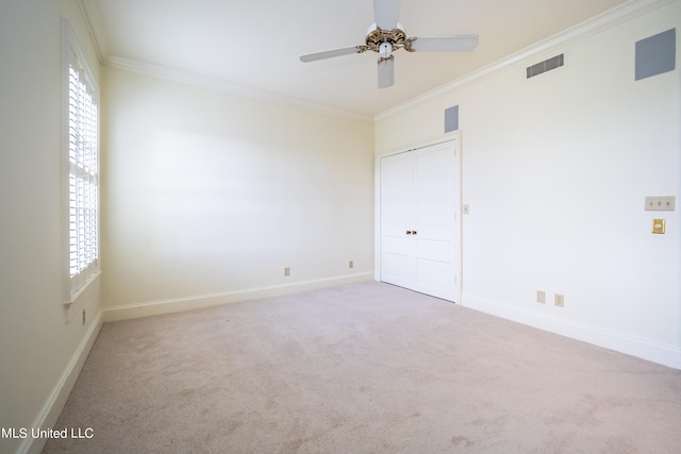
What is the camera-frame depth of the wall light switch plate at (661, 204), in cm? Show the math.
Opposite edges: (644, 203), (675, 203)
Actual span parallel to the image plane ≈ 23.8 cm
Apparent span = 675 − 644 = 31 px
Focal length ≈ 300 px
Distance from the camera = focal length × actual span ÷ apparent span = 300 × 23.8 ÷ 31 = 230.3 cm
